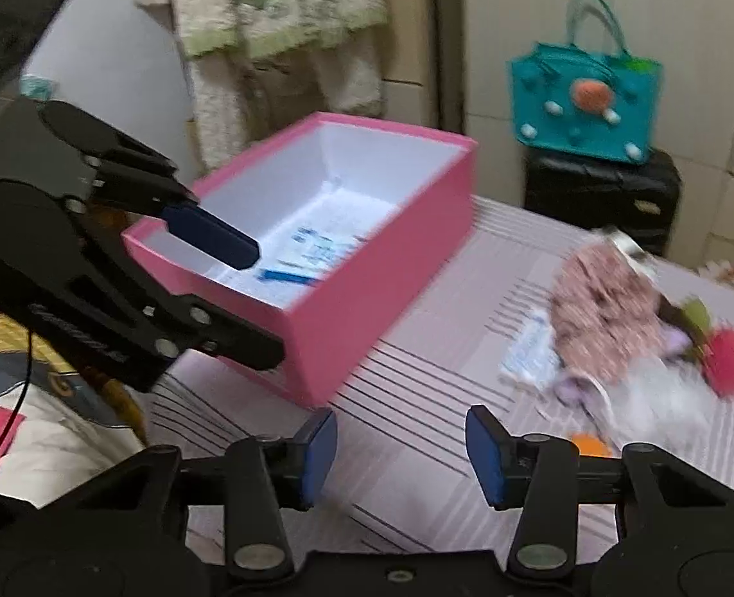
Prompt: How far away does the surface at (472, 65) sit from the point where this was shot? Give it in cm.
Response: ~104.7 centimeters

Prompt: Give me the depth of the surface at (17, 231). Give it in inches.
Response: ~4.6 inches

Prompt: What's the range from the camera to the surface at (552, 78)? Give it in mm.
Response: ~808 millimeters

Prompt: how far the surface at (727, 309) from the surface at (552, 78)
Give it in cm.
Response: ~61.1 centimeters

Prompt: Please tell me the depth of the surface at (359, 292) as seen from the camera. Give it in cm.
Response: ~34.7 centimeters

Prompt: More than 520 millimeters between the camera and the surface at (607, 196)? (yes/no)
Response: Yes

